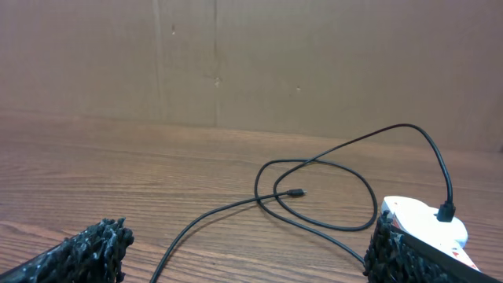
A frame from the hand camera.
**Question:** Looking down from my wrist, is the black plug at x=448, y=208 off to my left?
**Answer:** no

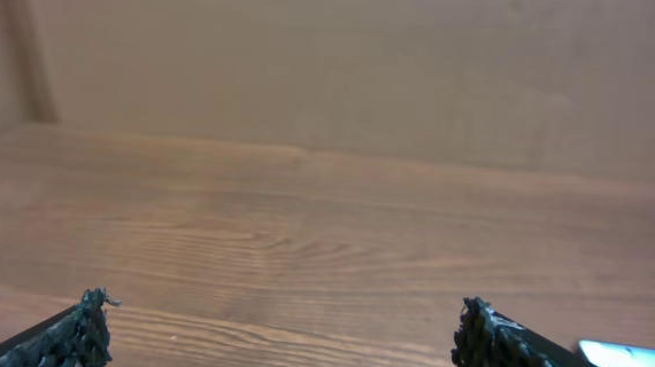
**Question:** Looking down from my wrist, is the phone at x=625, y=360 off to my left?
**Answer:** no

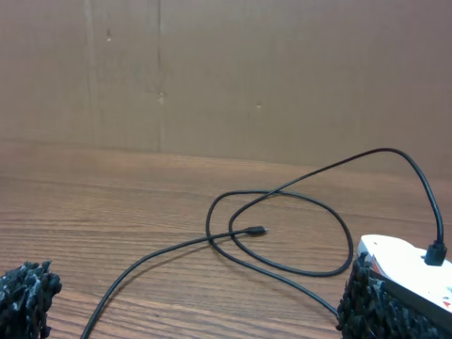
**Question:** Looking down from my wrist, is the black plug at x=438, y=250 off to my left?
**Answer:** no

